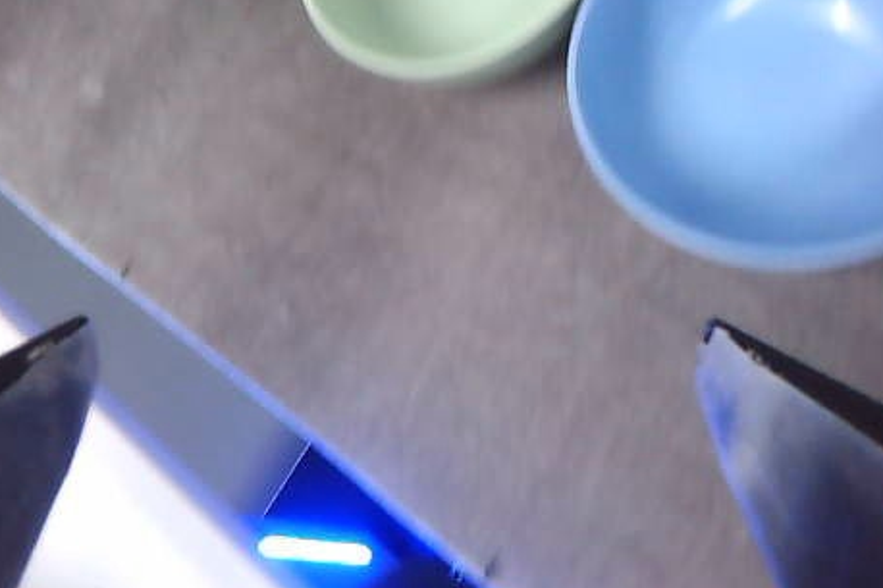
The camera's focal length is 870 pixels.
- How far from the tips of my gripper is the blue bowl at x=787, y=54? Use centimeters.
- 25 cm
